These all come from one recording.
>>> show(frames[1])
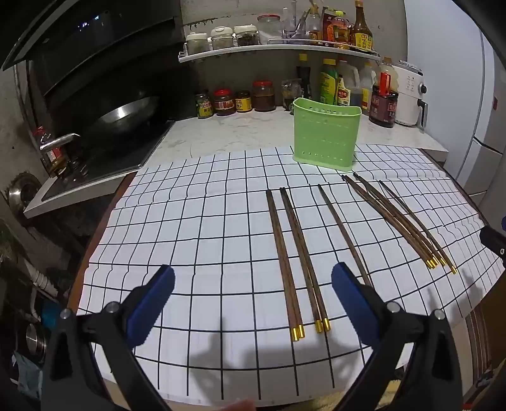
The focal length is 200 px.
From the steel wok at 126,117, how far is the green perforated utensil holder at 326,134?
62.5 centimetres
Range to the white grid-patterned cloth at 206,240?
29.3 centimetres
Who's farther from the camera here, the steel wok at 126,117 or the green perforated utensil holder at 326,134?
the steel wok
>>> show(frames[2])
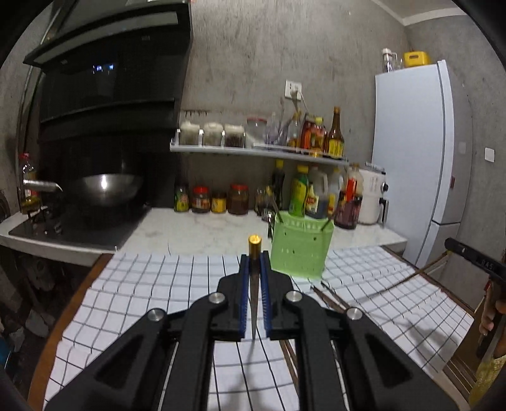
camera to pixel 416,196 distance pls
70.1 centimetres
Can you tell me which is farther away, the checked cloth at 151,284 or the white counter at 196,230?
the white counter
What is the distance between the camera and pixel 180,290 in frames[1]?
23.5 centimetres
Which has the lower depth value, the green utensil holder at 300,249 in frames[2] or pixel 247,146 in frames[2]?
the green utensil holder at 300,249 in frames[2]
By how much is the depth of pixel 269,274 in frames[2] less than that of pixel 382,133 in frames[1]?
44.9 centimetres
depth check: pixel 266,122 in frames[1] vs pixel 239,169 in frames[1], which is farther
pixel 266,122 in frames[1]
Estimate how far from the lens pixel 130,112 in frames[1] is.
66.5 centimetres
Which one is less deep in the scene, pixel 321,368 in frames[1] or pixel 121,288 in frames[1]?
pixel 321,368 in frames[1]
